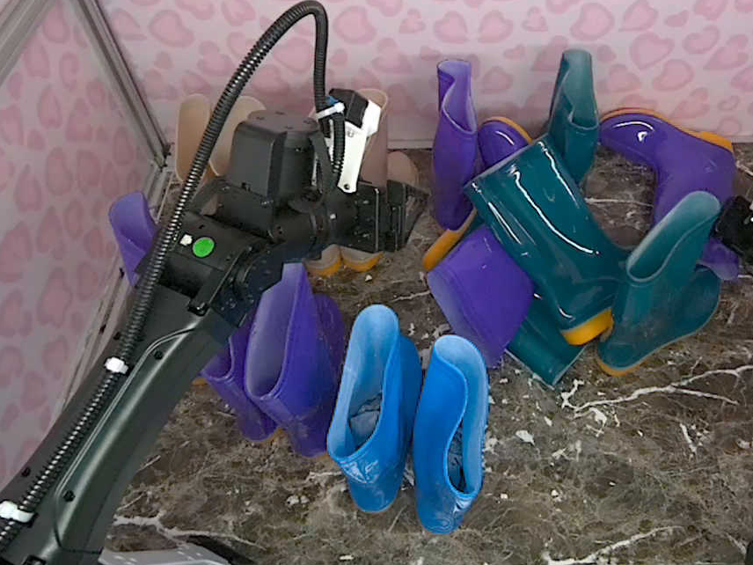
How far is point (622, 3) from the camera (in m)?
1.05
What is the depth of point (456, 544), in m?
0.80
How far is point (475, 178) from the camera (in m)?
0.93
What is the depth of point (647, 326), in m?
0.93
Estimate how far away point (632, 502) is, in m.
0.83
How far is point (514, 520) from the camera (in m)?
0.82
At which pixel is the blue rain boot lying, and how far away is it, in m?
(456, 390), 0.658 m
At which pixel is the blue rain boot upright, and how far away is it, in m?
(375, 355), 0.768 m
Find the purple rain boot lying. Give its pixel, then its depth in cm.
(464, 150), 90.7 cm
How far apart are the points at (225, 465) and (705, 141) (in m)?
0.93
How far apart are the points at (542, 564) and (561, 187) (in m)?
0.49
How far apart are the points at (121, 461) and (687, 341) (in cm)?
79.3
